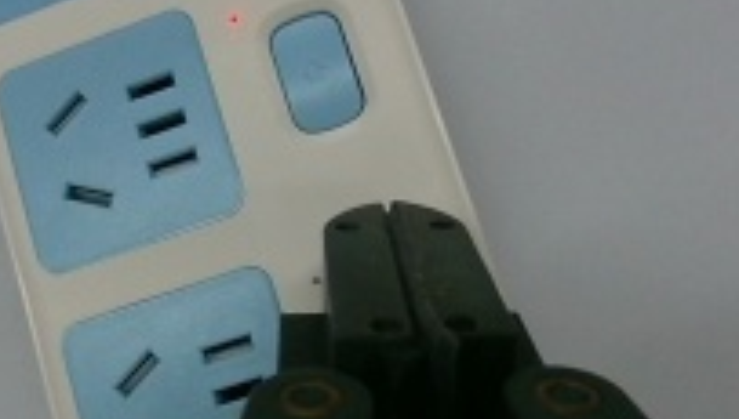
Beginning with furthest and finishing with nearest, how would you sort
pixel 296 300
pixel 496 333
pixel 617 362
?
pixel 617 362 → pixel 296 300 → pixel 496 333

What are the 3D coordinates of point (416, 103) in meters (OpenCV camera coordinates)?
(0.007, -0.016, 0.118)

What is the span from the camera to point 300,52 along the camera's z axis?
120 mm

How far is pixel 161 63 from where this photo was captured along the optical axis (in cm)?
12.1

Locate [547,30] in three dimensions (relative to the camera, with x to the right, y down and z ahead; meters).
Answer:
(0.032, -0.032, 0.146)

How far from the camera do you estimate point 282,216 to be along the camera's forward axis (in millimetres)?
117

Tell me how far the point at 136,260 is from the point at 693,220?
9.4 cm

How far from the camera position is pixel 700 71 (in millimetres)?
143

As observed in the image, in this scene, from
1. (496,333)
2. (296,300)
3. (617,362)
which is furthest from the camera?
(617,362)

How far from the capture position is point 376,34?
120 mm

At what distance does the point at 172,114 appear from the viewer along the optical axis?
120 mm

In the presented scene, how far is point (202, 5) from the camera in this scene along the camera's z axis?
122 mm

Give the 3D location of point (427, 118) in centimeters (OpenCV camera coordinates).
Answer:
(0.8, -1.3, 11.7)

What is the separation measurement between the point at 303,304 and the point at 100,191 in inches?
1.43

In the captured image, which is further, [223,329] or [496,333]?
[223,329]

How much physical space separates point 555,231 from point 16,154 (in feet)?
0.299

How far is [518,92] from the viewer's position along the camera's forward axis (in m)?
0.145

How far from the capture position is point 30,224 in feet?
0.392

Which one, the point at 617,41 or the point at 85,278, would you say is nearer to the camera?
the point at 85,278

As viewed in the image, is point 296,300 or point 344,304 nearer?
point 344,304

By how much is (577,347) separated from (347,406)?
0.079 metres

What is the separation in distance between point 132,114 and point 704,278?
99 mm

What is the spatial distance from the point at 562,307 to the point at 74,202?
8.4 centimetres
